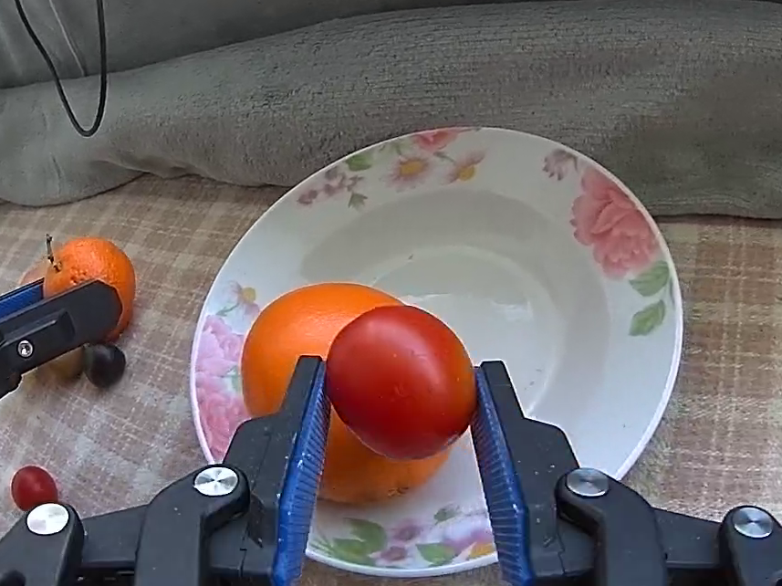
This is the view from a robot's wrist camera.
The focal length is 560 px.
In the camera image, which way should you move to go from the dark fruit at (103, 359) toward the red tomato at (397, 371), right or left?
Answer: right
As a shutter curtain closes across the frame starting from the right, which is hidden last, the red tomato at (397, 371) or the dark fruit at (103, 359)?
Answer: the dark fruit
